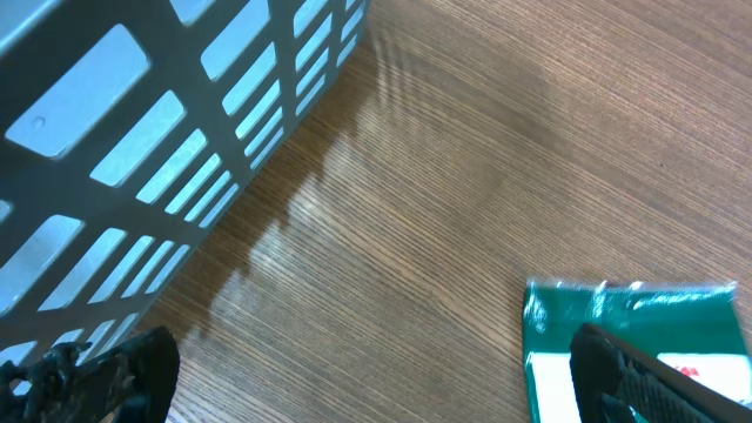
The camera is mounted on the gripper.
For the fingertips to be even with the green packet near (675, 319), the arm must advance 12 centimetres.
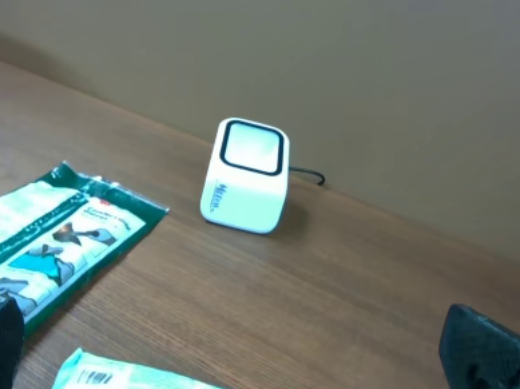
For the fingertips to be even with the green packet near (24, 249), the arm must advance 22 centimetres.
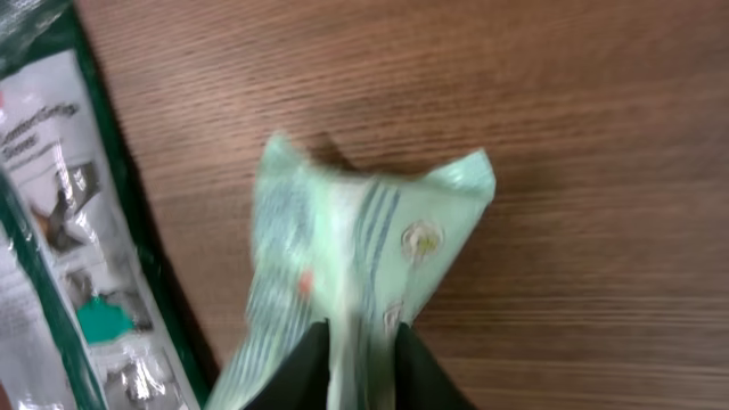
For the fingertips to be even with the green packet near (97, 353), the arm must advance 6 centimetres.
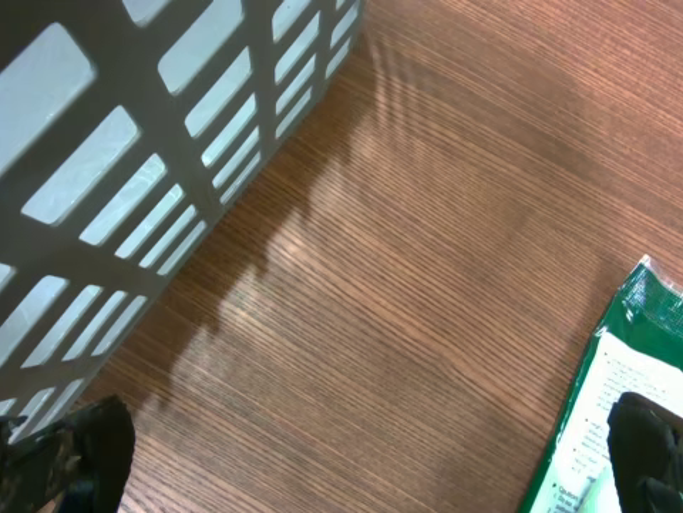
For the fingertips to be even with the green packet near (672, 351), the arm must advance 12 centimetres.
